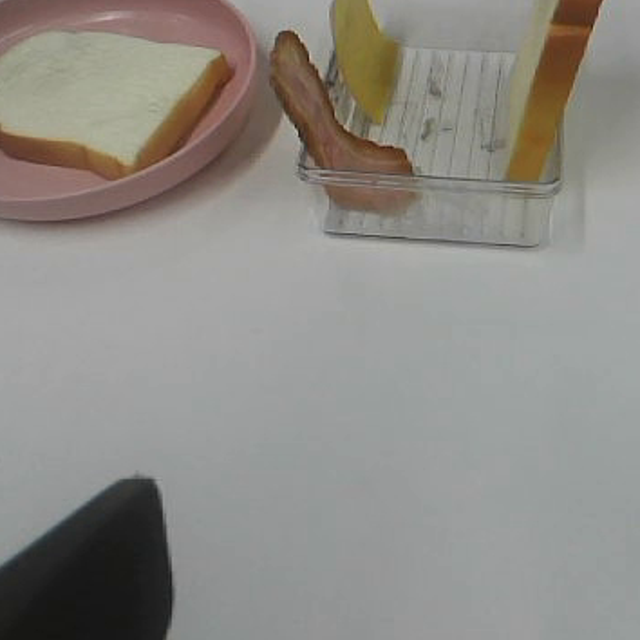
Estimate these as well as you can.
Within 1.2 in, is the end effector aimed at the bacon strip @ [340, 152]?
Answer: no
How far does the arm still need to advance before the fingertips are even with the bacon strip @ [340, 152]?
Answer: 35.4 cm
